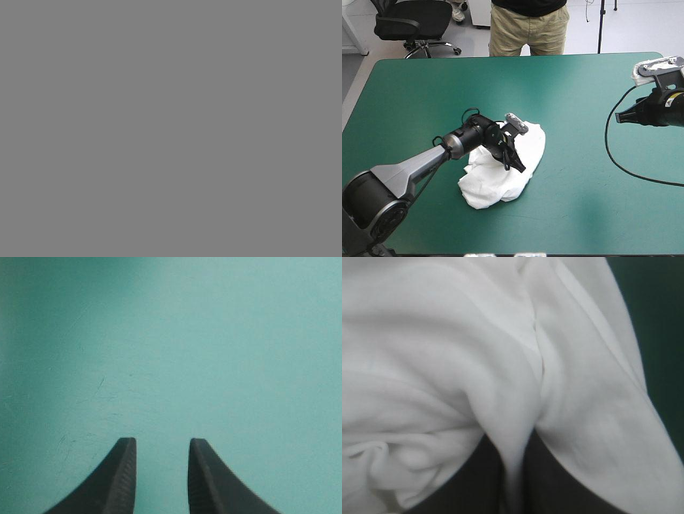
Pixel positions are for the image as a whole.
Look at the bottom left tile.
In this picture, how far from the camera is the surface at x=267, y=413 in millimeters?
435 millimeters, roughly.
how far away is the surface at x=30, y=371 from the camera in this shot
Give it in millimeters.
About 402 millimeters from the camera.
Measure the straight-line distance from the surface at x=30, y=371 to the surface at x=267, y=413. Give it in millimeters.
About 310 millimeters, straight-line.
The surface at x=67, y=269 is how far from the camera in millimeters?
Maybe 448 millimeters.
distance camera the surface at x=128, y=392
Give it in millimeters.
414 millimeters.
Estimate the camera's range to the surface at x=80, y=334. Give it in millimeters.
About 425 millimeters from the camera.
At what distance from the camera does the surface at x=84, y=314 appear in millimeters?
About 434 millimeters.
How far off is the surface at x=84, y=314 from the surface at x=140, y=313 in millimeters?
I'd say 75 millimeters.
